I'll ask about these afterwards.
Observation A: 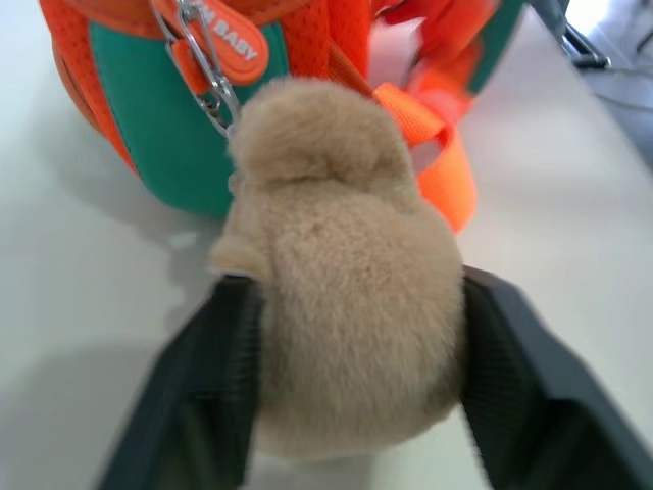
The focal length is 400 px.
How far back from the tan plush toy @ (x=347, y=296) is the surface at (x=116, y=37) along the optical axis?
3.1 centimeters.
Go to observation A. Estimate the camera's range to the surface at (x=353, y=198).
8.8 centimeters.
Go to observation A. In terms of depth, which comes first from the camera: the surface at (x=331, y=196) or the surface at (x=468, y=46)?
The surface at (x=331, y=196).
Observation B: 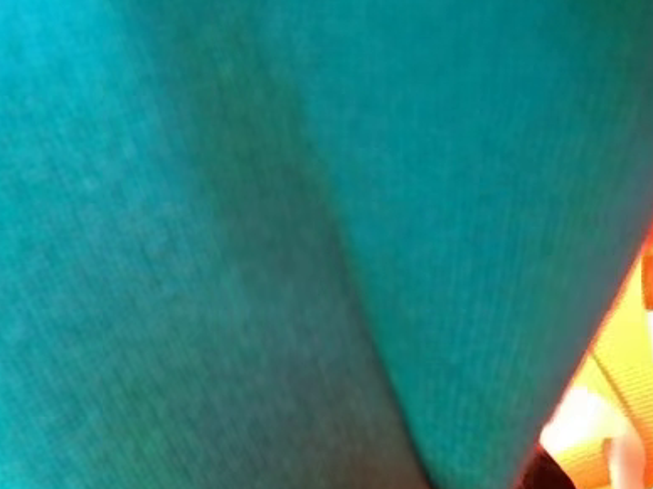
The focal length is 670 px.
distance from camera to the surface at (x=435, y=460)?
5.8 centimeters.
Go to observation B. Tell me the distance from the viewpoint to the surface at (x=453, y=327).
5.5 centimeters.
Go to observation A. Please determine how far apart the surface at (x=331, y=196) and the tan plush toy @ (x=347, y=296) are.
2.4 centimeters.
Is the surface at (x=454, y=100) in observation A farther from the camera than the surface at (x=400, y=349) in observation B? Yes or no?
Yes.
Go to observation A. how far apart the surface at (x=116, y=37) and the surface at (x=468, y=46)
14.2 centimeters.
